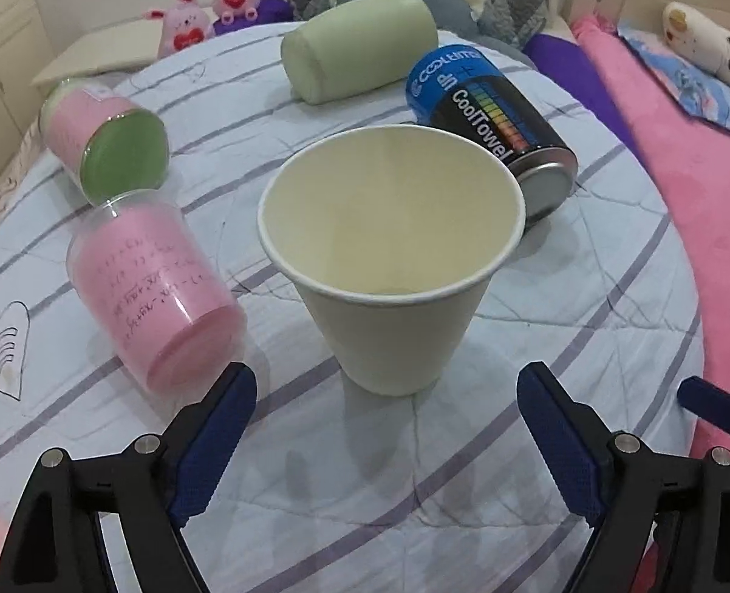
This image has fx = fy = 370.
Can you measure the pink tumbler at pixel [155, 291] to the white paper cup at pixel [392, 261] (centimetres)? Digits only.
9.1
As seen in the photo, which lies farther from the camera: the pink tumbler at pixel [155, 291] or the white paper cup at pixel [392, 261]?
white paper cup
Between the pale green cup at pixel [356, 42] and the striped round cushion at pixel [453, 473], which is further from where the shot was taken?
pale green cup
Distance of the spot at pixel [566, 480] from the lens (centimetres)? Digits only.
7.6
Which has the larger depth value, the spot at pixel [280, 25] or the spot at pixel [220, 342]?
spot at pixel [280, 25]
